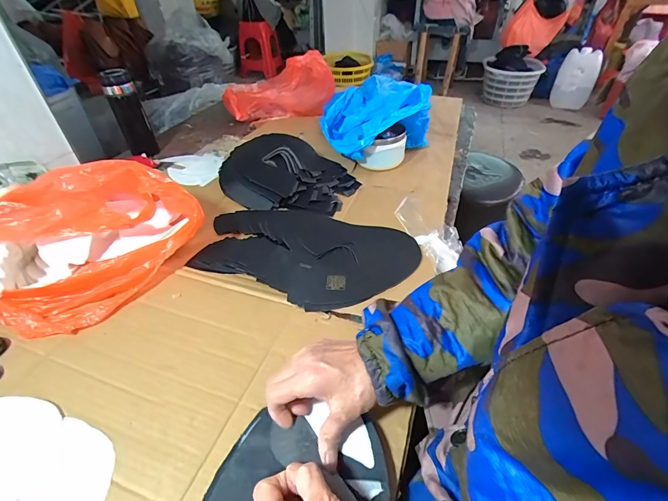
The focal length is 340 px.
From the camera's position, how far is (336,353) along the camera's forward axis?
35.0cm

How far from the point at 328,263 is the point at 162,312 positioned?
25.5 cm

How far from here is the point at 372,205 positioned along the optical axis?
69.4cm

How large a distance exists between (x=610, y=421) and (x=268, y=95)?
1.042 meters

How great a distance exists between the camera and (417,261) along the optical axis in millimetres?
540

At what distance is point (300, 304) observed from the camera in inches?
19.56

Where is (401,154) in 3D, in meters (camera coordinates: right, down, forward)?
(0.159, -0.226, 0.799)

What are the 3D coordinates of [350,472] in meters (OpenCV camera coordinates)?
(0.016, 0.216, 0.329)

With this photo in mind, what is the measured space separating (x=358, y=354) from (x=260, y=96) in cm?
86.9

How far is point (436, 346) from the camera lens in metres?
0.322

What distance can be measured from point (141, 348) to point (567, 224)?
19.14 inches

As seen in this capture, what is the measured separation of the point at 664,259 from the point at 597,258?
0.065 feet

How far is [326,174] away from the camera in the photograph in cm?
75.0

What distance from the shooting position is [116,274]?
20.26 inches

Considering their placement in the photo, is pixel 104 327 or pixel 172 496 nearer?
pixel 172 496

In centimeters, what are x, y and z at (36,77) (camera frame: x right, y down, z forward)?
(-89.0, -52.0, 101.2)

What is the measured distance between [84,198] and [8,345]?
238 mm

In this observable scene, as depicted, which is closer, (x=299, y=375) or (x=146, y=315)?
(x=299, y=375)

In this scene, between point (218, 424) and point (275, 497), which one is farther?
point (218, 424)

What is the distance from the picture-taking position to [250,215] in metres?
0.662

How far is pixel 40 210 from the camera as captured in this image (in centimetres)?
53.3

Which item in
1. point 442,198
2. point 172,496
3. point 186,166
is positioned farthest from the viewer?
point 186,166

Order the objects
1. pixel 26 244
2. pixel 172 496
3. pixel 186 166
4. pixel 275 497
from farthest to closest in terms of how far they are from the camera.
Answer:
1. pixel 186 166
2. pixel 26 244
3. pixel 172 496
4. pixel 275 497
